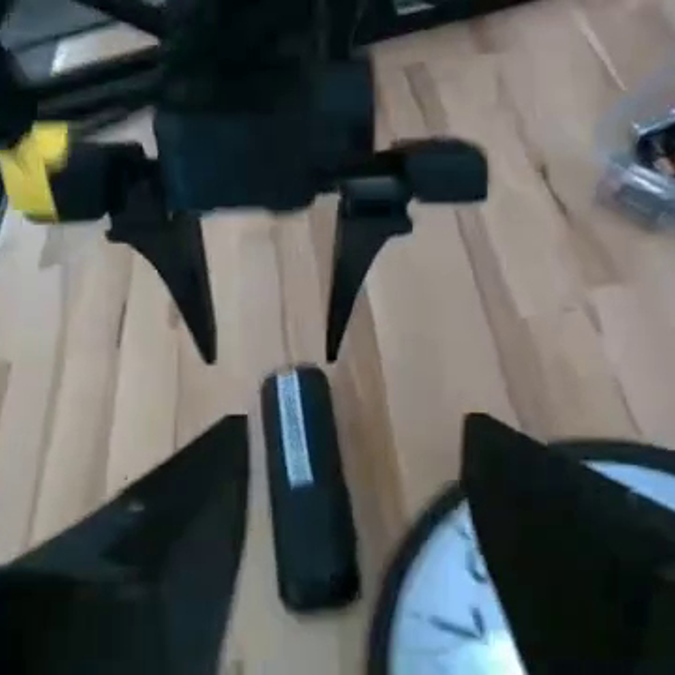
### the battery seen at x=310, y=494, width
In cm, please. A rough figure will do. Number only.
4

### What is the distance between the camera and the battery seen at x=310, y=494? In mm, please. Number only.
314

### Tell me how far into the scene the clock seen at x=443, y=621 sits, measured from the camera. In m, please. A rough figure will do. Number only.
0.26

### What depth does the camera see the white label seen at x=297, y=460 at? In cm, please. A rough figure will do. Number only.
33

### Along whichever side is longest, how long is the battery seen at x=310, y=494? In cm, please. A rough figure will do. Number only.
13

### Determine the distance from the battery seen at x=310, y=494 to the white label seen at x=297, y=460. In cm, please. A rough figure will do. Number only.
2

